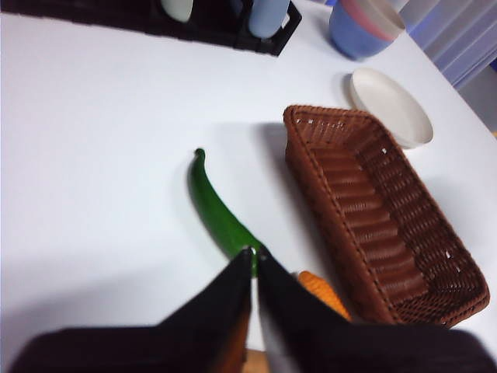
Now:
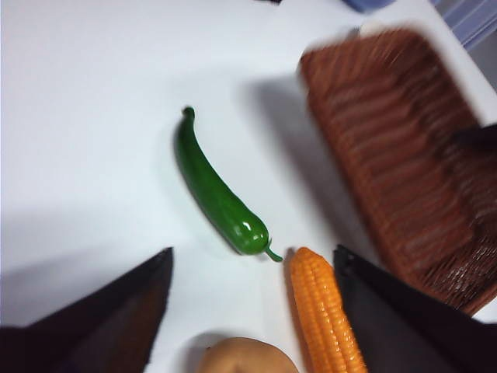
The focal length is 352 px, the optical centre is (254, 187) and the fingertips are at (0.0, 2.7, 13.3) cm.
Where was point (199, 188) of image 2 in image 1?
[210, 218]
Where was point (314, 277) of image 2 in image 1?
[315, 296]
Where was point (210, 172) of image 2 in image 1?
[219, 204]
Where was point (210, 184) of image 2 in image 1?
[220, 215]
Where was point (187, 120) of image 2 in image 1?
[198, 160]
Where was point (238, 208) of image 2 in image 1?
[245, 236]
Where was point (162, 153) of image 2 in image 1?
[177, 188]
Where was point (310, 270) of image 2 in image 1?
[311, 290]
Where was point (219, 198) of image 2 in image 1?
[228, 228]
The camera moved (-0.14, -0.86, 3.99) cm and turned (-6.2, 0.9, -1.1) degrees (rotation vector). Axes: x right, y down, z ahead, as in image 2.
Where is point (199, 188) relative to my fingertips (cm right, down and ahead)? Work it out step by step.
Same point in image 1: (210, 218)
Lens distortion: small
With the camera's turn undone = (210, 218) rotated by (6.2, -0.9, 1.1) degrees = (204, 179)
Disparity in y = 179 - 188 = -9 px, too small to triangulate
Depth ≈ 31.2 cm
Right of the camera = (x - centre x) · depth / focal length = (199 - 254) · 31.2 / 352 = -4.9 cm
Down from the camera = (y - centre y) · depth / focal length = (188 - 187) · 31.2 / 352 = 0.1 cm
From the fingertips = (right, down, depth) - fingertips = (-4.9, 0.1, 31.2) - (0.0, 2.7, 13.3) = (-4.9, -2.6, 17.9) cm
Is that point where the fingertips would close? no
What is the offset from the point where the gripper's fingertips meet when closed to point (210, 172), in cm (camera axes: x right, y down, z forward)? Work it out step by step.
Same point in image 1: (219, 204)
Lens distortion: small
With the camera's turn undone = (219, 204) rotated by (6.2, -0.9, 1.1) degrees = (213, 165)
Disparity in y = 165 - 172 = -7 px, too small to triangulate
Depth ≈ 31.6 cm
Right of the camera = (x - centre x) · depth / focal length = (210 - 254) · 31.6 / 352 = -4.0 cm
Down from the camera = (y - centre y) · depth / focal length = (172 - 187) · 31.6 / 352 = -1.3 cm
From the fingertips = (right, down, depth) - fingertips = (-4.0, -1.3, 31.6) - (0.0, 2.7, 13.3) = (-4.0, -4.0, 18.3) cm
Is that point where the fingertips would close? no
